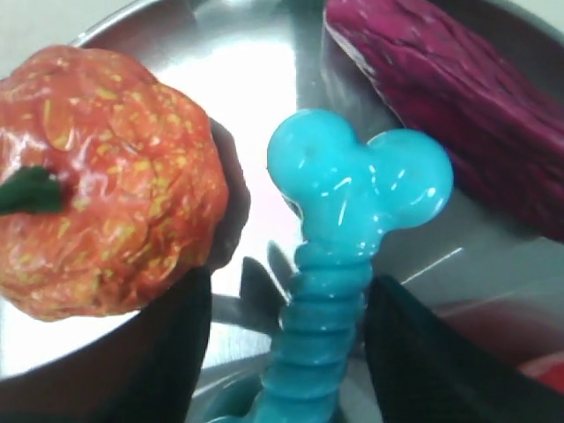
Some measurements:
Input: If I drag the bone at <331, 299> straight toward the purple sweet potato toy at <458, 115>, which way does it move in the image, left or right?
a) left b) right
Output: b
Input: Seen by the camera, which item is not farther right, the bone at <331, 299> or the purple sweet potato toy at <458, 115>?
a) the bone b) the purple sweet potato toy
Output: a
